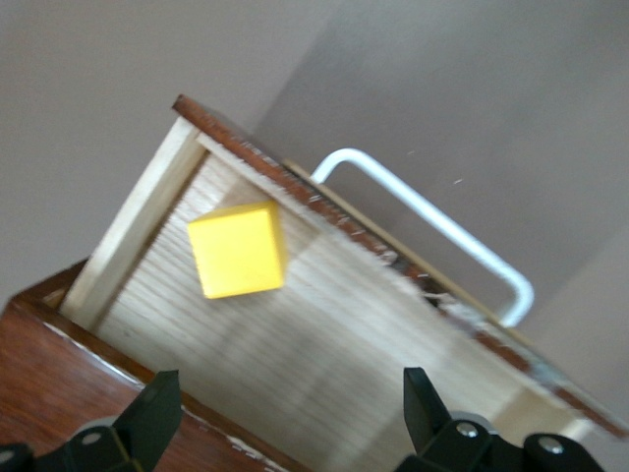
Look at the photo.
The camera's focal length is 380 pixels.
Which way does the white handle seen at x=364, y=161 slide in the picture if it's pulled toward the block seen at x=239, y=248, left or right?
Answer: left
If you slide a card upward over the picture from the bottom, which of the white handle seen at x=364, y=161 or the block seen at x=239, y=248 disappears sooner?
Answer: the block
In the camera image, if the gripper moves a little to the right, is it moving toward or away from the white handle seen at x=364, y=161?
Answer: toward
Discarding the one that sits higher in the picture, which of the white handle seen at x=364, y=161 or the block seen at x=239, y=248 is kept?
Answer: the block
